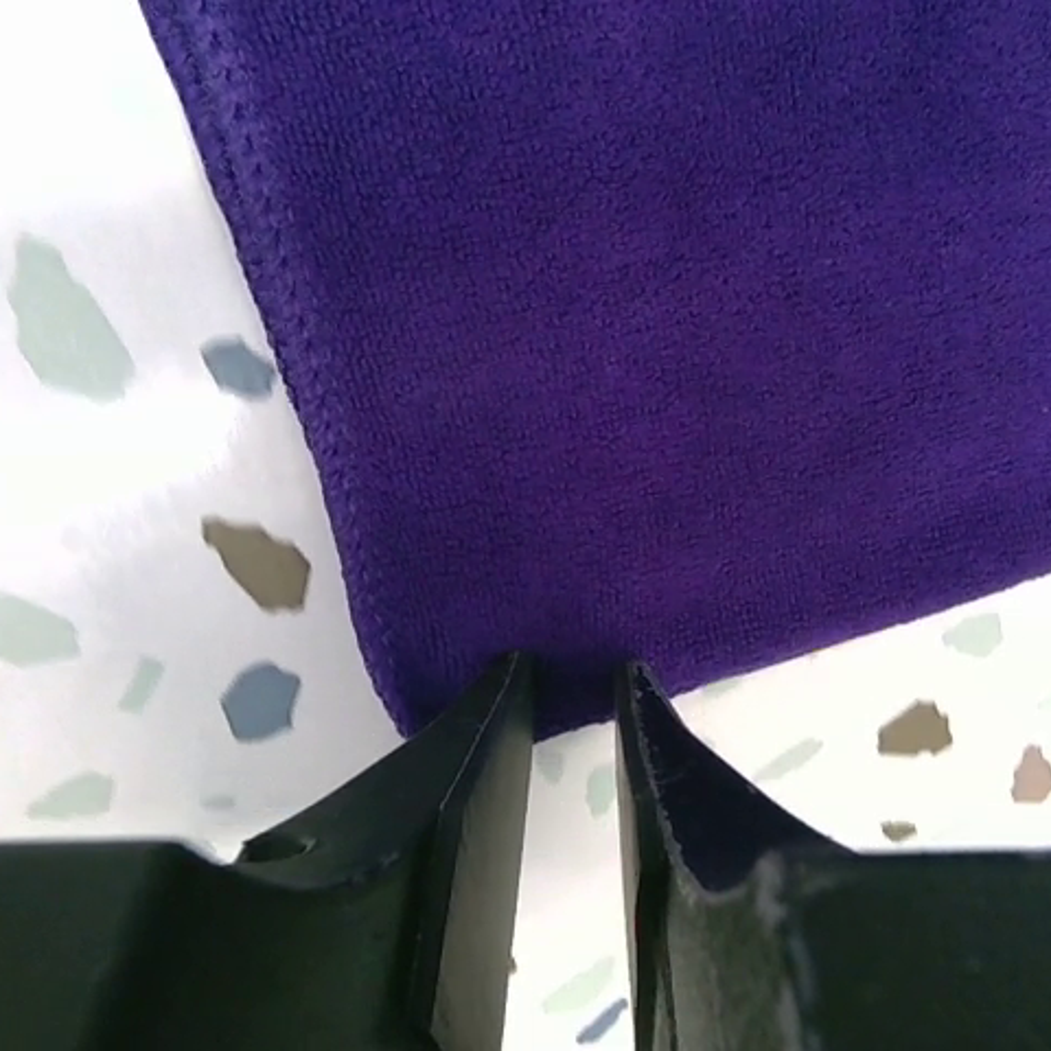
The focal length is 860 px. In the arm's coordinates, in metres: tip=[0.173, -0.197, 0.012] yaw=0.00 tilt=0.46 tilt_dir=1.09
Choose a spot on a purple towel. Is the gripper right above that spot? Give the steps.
Purple towel: pixel (721, 338)
Where the gripper would land: (566, 664)
Offset right in the image: about 0.026 m
Offset up in the image: about 0.056 m
Image right, in the arm's axes = (cos(yaw), sin(yaw)) = (cos(0.00), sin(0.00)) = (1.000, 0.000)
Image up, in the arm's axes = (-sin(yaw), cos(yaw)) = (0.000, 1.000)
Move = offset right * image right + offset up * image up = 0.026 * (1.000, 0.000) + 0.056 * (0.000, 1.000) = (0.026, 0.056) m
Goal = tip + move = (0.173, -0.197) + (0.026, 0.056) = (0.199, -0.141) m
Length of the move = sqrt(0.026^2 + 0.056^2) = 0.062 m
Lined up (within 0.02 m)? 0.062 >= 0.02, so no
